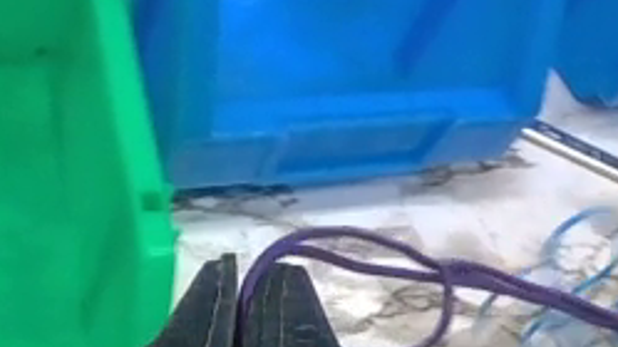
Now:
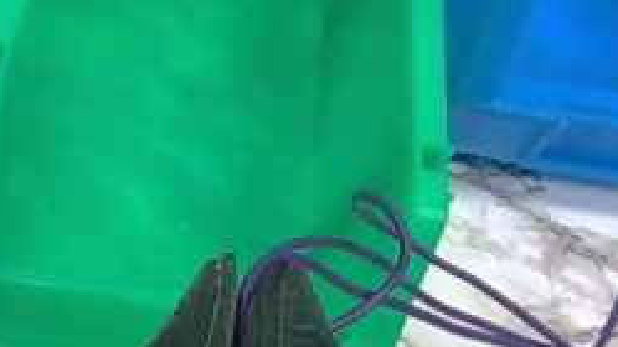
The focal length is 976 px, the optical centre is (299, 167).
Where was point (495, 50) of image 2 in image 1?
[198, 87]
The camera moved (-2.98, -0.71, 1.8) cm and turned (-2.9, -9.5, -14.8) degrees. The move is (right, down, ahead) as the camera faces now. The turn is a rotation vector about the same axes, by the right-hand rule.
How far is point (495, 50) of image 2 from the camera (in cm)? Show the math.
Same point in image 1: (198, 87)
Lens distortion: small
Without the rotation = (198, 87) rotated by (2.9, 9.5, 14.8) degrees = (389, 35)
Shift in x = 389 - 495 = -106 px
Pixels from centre = 389 - 299 = 90 px
Depth = (focal length × move right - pixels from centre × move ahead) / shift = (976 × (-2.98) - 90 × 1.8) / (-106) = (-2908.48 - 162) / (-106) = -3070.48 / (-106) = 29.0 cm
